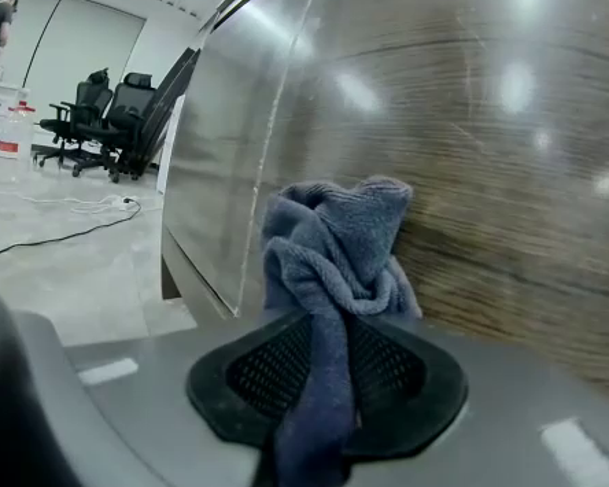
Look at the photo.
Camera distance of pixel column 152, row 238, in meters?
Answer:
0.789 m
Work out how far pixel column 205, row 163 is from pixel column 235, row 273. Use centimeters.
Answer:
15.7 cm
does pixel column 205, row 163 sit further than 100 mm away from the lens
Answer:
Yes
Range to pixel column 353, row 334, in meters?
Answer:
0.097 m
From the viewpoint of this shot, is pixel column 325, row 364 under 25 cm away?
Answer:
Yes
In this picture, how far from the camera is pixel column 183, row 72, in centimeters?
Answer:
174.3 cm
